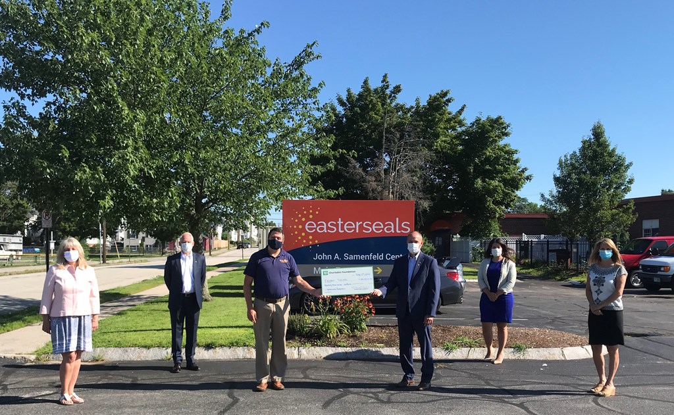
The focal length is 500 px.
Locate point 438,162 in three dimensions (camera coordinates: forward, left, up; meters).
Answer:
(29.00, -5.83, 2.62)

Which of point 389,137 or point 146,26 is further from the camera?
point 389,137

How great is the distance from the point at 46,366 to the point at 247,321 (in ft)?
12.3

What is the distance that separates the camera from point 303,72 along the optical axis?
13953mm

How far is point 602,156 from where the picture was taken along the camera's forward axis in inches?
1040

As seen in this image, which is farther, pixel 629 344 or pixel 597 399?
pixel 629 344

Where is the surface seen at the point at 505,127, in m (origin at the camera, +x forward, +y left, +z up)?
(31.17, -10.44, 4.94)

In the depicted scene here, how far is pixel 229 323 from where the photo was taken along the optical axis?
32.3 ft

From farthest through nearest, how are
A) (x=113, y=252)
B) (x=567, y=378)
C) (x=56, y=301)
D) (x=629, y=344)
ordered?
(x=113, y=252) > (x=629, y=344) > (x=567, y=378) > (x=56, y=301)

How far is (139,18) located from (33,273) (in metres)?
21.3

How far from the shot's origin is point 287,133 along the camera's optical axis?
13398 mm

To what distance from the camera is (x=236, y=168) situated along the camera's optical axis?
1227cm

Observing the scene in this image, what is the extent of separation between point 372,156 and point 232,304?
1646 centimetres

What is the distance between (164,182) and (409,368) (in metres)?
7.58

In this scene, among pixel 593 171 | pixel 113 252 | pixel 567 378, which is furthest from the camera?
pixel 113 252

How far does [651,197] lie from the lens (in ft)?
113

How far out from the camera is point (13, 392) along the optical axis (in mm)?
5824

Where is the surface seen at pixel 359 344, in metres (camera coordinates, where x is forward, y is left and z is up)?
(7.96, -0.36, -2.18)

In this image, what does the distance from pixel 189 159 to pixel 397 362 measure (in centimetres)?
631

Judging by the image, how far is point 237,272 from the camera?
26.6 m

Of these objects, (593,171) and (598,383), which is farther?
(593,171)

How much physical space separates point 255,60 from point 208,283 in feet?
32.7

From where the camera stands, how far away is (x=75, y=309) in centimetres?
539
